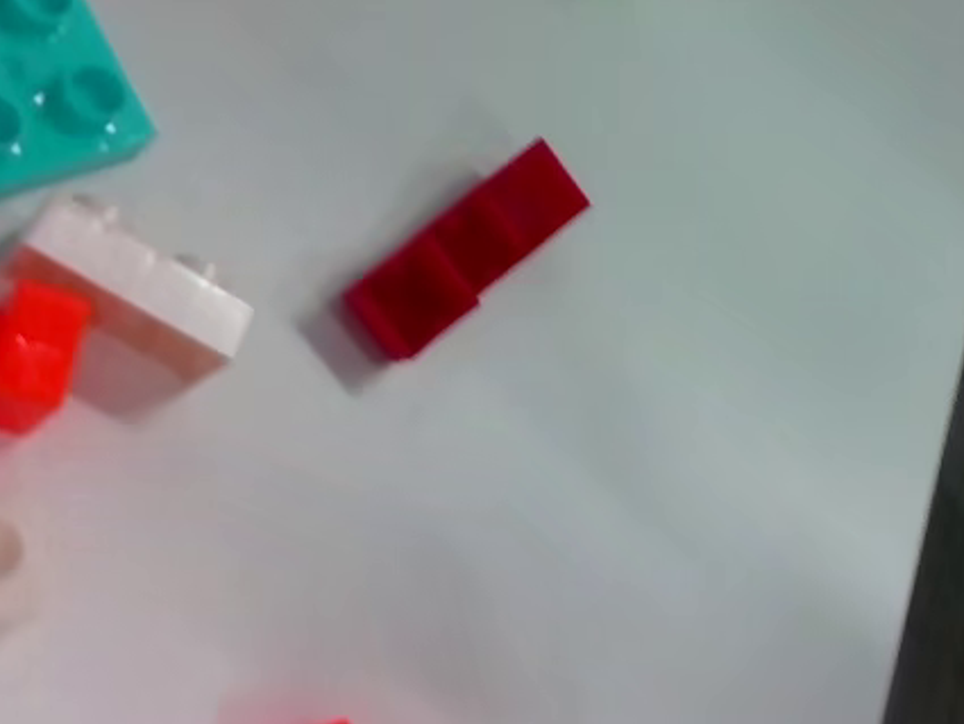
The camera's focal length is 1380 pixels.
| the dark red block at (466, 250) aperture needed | 15 mm |
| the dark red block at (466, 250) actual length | 48 mm |
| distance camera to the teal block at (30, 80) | 197 mm |
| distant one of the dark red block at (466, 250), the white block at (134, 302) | the dark red block |
